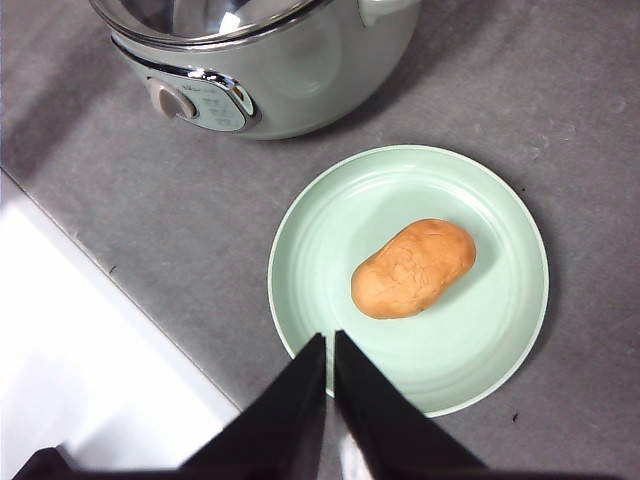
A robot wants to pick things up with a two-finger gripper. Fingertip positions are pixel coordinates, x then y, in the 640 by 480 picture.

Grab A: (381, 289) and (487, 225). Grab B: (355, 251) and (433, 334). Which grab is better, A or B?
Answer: B

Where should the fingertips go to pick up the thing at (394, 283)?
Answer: [[383, 236], [447, 316]]

